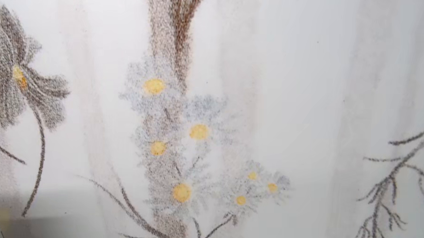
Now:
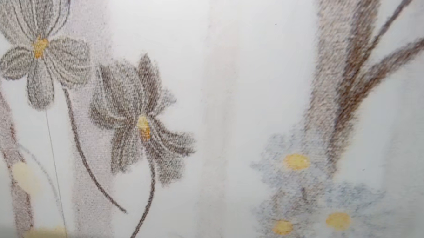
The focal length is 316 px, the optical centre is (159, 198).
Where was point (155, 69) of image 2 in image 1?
[15, 19]
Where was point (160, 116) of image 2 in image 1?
[31, 64]
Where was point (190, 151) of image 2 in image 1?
[65, 92]
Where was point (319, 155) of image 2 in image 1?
[170, 76]
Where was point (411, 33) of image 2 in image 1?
out of view
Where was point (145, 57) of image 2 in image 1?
[3, 9]
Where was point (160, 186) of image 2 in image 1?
[48, 131]
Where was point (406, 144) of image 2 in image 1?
[232, 53]
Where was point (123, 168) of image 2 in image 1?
[11, 120]
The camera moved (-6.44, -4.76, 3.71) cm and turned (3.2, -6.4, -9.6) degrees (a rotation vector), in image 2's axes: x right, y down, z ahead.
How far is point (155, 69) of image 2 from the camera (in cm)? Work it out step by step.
Same point in image 1: (15, 19)
Lens distortion: small, but non-square pixels can throw off triangulation
Depth by eye: about 24.9 cm
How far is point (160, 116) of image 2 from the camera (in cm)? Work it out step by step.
Same point in image 1: (31, 64)
Lens distortion: small, but non-square pixels can throw off triangulation
Depth by eye: about 26.2 cm
